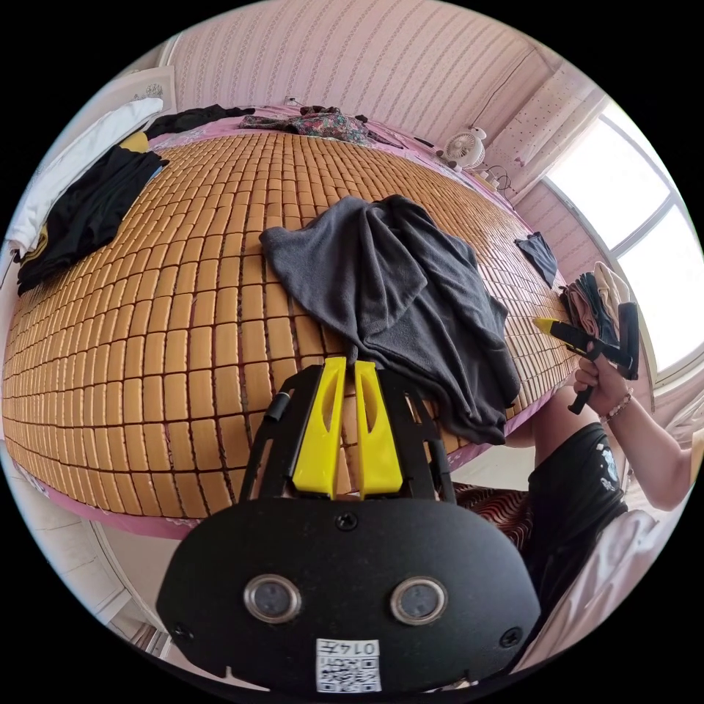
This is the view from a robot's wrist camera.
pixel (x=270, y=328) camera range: 0.199m
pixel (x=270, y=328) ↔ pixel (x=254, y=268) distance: 0.085m
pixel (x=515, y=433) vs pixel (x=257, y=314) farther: pixel (x=515, y=433)
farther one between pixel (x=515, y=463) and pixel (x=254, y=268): pixel (x=515, y=463)
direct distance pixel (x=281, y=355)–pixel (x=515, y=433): 0.777m
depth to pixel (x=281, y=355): 0.193m
